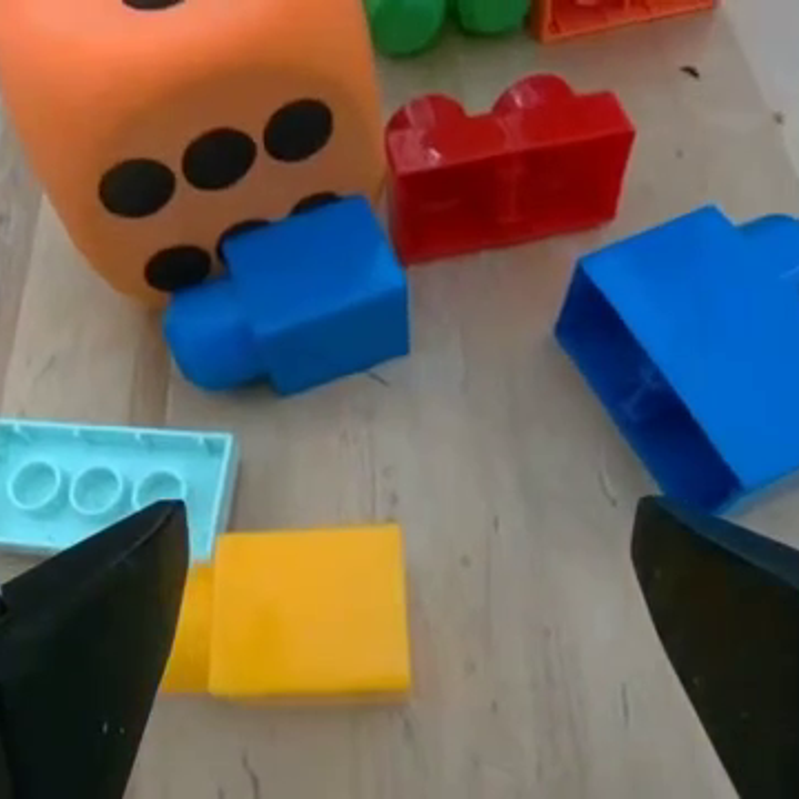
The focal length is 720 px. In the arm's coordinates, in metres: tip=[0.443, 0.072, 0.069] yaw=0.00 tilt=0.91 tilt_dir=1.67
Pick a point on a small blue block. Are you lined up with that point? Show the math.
Small blue block: pixel (289, 300)
Spot straight below the gripper: (415, 588)
Error right in the picture ≈ -0.026 m
Error up in the picture ≈ 0.068 m
Picture right, in the arm's axes = (cos(yaw), sin(yaw)) = (cos(0.00), sin(0.00)) = (1.000, 0.000)
Picture up, in the arm's axes = (-sin(yaw), cos(yaw)) = (0.000, 1.000)
Move = error right × picture right + error up × picture up = -0.026 × (1.000, 0.000) + 0.068 × (0.000, 1.000) = (-0.026, 0.068) m
Goal = tip + move = (0.443, 0.072) + (-0.026, 0.068) = (0.417, 0.140) m
Length of the move = √((-0.026)² + 0.068²) = 0.073 m
Lined up (within 0.02 m)? 0.073 ≥ 0.02, so no
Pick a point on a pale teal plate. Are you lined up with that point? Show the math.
Pale teal plate: pixel (94, 487)
Spot straight below the gripper: (415, 588)
Error right in the picture ≈ -0.077 m
Error up in the picture ≈ 0.031 m
Picture right, in the arm's axes = (cos(yaw), sin(yaw)) = (cos(0.00), sin(0.00)) = (1.000, 0.000)
Picture up, in the arm's axes = (-sin(yaw), cos(yaw)) = (0.000, 1.000)
Move = error right × picture right + error up × picture up = -0.077 × (1.000, 0.000) + 0.031 × (0.000, 1.000) = (-0.077, 0.031) m
Goal = tip + move = (0.443, 0.072) + (-0.077, 0.031) = (0.366, 0.103) m
Length of the move = √((-0.077)² + 0.031²) = 0.083 m
Lined up (within 0.02 m)? 0.083 ≥ 0.02, so no
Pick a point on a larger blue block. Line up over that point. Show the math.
Larger blue block: pixel (735, 380)
Spot straight below the gripper: (415, 588)
Error right in the picture ≈ 0.069 m
Error up in the picture ≈ 0.041 m
Picture right, in the arm's axes = (cos(yaw), sin(yaw)) = (cos(0.00), sin(0.00)) = (1.000, 0.000)
Picture up, in the arm's axes = (-sin(yaw), cos(yaw)) = (0.000, 1.000)
Move = error right × picture right + error up × picture up = 0.069 × (1.000, 0.000) + 0.041 × (0.000, 1.000) = (0.069, 0.041) m
Goal = tip + move = (0.443, 0.072) + (0.069, 0.041) = (0.512, 0.113) m
Length of the move = √(0.069² + 0.041²) = 0.080 m
Already lined up (within 0.02 m)? 0.080 ≥ 0.02, so no
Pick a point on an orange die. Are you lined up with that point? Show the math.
Orange die: pixel (180, 123)
Spot straight below the gripper: (415, 588)
Error right in the picture ≈ -0.043 m
Error up in the picture ≈ 0.085 m
Picture right, in the arm's axes = (cos(yaw), sin(yaw)) = (cos(0.00), sin(0.00)) = (1.000, 0.000)
Picture up, in the arm's axes = (-sin(yaw), cos(yaw)) = (0.000, 1.000)
Move = error right × picture right + error up × picture up = -0.043 × (1.000, 0.000) + 0.085 × (0.000, 1.000) = (-0.043, 0.085) m
Goal = tip + move = (0.443, 0.072) + (-0.043, 0.085) = (0.400, 0.157) m
Length of the move = √((-0.043)² + 0.085²) = 0.095 m
Lined up (within 0.02 m)? 0.095 ≥ 0.02, so no
